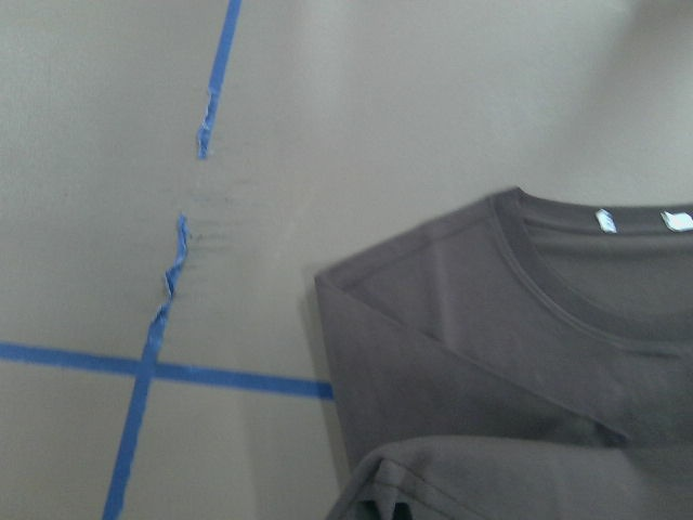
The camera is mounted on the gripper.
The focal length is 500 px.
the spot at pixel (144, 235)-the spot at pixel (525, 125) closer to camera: spot at pixel (144, 235)
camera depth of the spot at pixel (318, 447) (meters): 0.291
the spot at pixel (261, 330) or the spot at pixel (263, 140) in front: spot at pixel (261, 330)
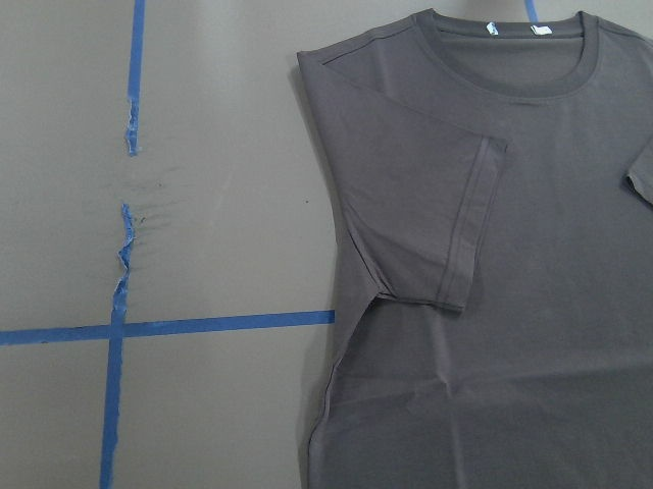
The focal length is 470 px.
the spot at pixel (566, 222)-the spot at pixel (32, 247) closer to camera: spot at pixel (32, 247)
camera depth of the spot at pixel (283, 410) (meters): 0.330
